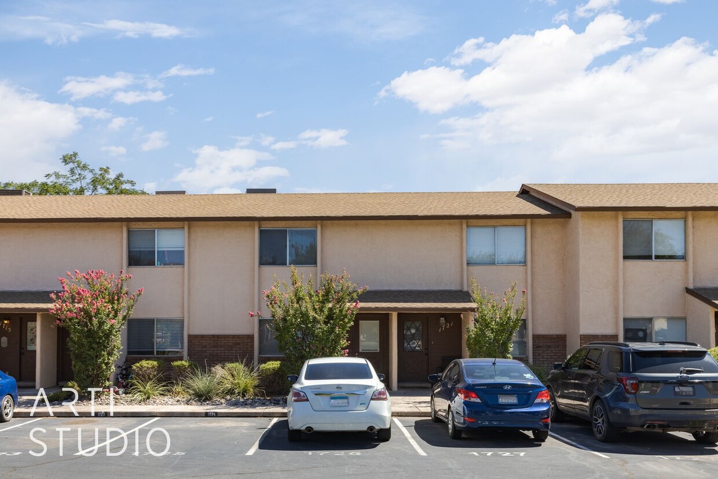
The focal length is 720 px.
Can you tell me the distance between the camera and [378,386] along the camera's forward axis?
1156cm

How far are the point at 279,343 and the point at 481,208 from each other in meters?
7.24

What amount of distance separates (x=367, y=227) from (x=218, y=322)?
500cm

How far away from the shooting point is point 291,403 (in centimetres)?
1145

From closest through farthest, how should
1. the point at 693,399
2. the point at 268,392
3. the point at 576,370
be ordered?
the point at 693,399, the point at 576,370, the point at 268,392

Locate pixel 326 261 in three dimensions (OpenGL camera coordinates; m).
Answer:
(-0.91, -0.62, -20.23)

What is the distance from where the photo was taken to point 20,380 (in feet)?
67.0

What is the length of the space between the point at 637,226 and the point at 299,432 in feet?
40.1

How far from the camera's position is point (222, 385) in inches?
667

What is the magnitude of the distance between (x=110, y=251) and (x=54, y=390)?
4.03 meters

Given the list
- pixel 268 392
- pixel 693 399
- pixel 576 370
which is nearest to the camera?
pixel 693 399

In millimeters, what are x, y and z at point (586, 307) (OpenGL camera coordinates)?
(6068, -1820, -19062)

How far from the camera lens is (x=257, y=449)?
11180mm

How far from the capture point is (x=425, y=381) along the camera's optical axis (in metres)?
20.5

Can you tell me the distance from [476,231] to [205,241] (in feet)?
25.3

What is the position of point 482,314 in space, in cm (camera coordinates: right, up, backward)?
(298, -181, -1734)

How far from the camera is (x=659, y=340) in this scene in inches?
763

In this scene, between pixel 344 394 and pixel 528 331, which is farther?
pixel 528 331

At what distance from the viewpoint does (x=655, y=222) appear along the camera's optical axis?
64.2 feet

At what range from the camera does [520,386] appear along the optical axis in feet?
37.6

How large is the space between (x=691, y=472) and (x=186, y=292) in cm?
1407

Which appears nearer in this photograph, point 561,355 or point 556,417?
point 556,417

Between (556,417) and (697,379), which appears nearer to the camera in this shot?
(697,379)
